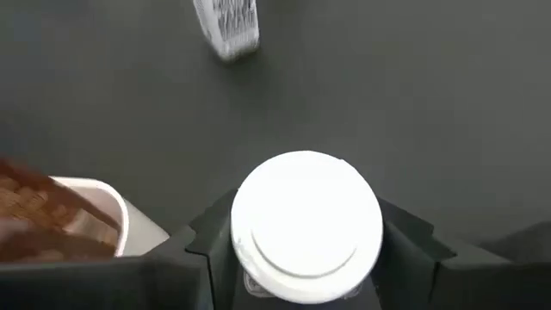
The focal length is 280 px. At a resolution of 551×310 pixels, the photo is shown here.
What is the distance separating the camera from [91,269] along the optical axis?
0.112 ft

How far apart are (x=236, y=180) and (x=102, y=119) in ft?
0.44

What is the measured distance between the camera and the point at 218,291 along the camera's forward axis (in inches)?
2.49

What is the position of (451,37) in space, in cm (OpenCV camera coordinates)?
(17.1, -11.7, 27.0)

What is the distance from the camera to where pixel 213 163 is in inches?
8.72

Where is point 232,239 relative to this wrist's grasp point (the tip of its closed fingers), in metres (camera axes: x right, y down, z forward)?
(-0.023, 0.004, -0.034)

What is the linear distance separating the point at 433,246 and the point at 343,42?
246 millimetres

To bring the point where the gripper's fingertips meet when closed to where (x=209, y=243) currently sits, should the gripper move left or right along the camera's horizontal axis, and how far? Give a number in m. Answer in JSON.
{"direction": "left", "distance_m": 0.026}

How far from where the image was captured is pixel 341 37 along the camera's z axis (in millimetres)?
274

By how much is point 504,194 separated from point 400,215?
0.579ft

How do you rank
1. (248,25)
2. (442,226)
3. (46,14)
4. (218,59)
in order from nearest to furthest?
(442,226) < (248,25) < (218,59) < (46,14)

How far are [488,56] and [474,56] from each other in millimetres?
13

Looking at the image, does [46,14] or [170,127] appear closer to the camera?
[170,127]

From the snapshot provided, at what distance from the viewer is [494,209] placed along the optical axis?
0.20m

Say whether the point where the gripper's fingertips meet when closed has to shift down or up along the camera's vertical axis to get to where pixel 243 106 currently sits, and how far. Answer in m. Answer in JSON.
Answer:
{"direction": "up", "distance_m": 0.062}

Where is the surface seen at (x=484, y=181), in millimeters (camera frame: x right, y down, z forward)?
(157, 19, 208)

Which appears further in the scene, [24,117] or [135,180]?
[24,117]

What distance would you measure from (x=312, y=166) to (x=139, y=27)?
0.956 ft

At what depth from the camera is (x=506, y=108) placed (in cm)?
23.4

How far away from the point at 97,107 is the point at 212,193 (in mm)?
138

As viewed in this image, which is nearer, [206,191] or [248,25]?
[206,191]

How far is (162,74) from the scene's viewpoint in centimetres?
26.1

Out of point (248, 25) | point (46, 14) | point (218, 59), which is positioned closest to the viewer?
point (248, 25)

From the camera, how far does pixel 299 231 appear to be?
2.95 inches

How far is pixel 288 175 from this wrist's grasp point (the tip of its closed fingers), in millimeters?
30

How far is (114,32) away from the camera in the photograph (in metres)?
0.29

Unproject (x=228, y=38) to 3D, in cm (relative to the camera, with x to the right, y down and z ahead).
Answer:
(-4.2, -10.4, 24.4)
